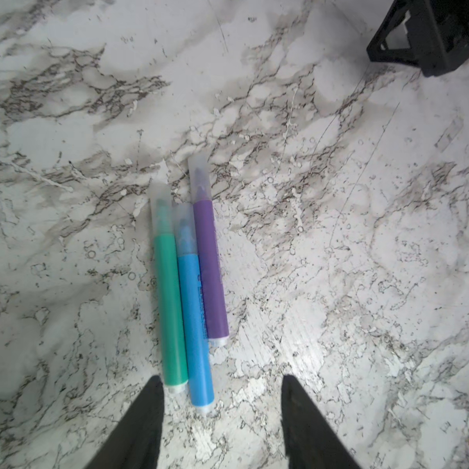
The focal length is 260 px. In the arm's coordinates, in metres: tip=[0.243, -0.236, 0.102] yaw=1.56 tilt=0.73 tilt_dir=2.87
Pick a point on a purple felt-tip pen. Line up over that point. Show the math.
Purple felt-tip pen: pixel (217, 328)
Going straight down, the gripper lands at: (192, 349)
Offset right in the image: about 0.017 m
Offset up in the image: about 0.013 m
Image right, in the arm's axes = (cos(yaw), sin(yaw)) = (cos(1.56), sin(1.56)) = (0.011, 1.000)
Image up, in the arm's axes = (-sin(yaw), cos(yaw)) = (-1.000, 0.011)
Move = offset right * image right + offset up * image up = 0.017 * (0.011, 1.000) + 0.013 * (-1.000, 0.011) = (-0.013, 0.017) m
New position = tip + move = (0.243, -0.236) + (-0.013, 0.017) = (0.230, -0.219) m
Length of the move = sqrt((-0.013)^2 + 0.017^2) = 0.021 m
Lined up before the move (within 0.02 m)? 0.021 >= 0.02, so no
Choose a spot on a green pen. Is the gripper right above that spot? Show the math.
Green pen: pixel (160, 194)
Going straight down, the gripper lands at: (192, 349)
Offset right in the image: about -0.025 m
Offset up in the image: about 0.104 m
Image right, in the arm's axes = (cos(yaw), sin(yaw)) = (cos(1.56), sin(1.56)) = (0.011, 1.000)
Image up, in the arm's axes = (-sin(yaw), cos(yaw)) = (-1.000, 0.011)
Move = offset right * image right + offset up * image up = -0.025 * (0.011, 1.000) + 0.104 * (-1.000, 0.011) = (-0.104, -0.024) m
New position = tip + move = (0.243, -0.236) + (-0.104, -0.024) = (0.139, -0.260) m
Length of the move = sqrt((-0.104)^2 + (-0.024)^2) = 0.107 m
Lined up (within 0.02 m)? 0.107 >= 0.02, so no
